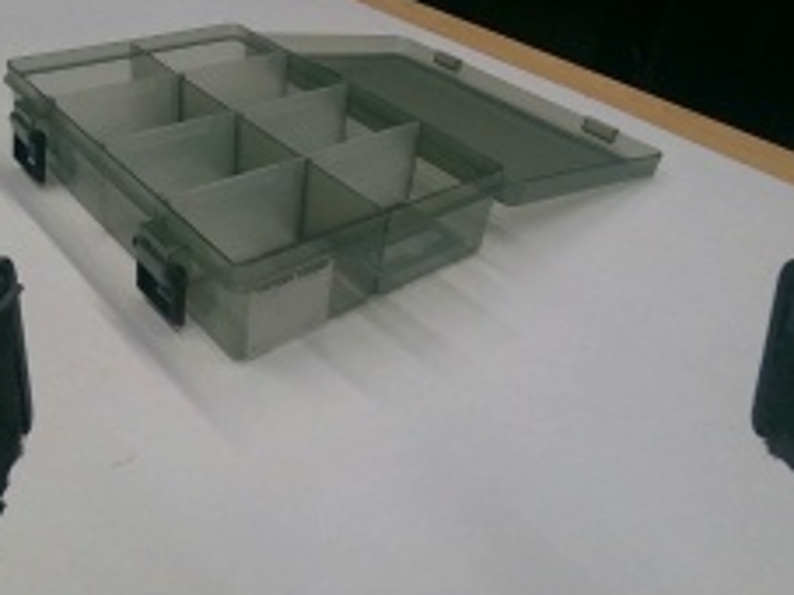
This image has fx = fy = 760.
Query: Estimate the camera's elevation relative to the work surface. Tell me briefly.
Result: The lens's height over the work surface is 181 millimetres.
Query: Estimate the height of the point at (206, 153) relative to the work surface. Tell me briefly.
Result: The point at (206, 153) is 26 millimetres above the work surface.
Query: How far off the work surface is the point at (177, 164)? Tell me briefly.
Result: Relative to the work surface, the height of the point at (177, 164) is 24 millimetres.
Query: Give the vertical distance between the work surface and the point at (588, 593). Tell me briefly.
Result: Relative to the work surface, the height of the point at (588, 593) is 0 millimetres.
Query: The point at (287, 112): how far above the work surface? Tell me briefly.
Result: Measured up from the work surface, the point at (287, 112) is at 36 millimetres.
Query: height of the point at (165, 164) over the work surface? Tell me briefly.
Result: The point at (165, 164) is 26 millimetres above the work surface.
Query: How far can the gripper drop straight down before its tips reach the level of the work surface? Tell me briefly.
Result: The fingertips are 115 millimetres off the work surface.
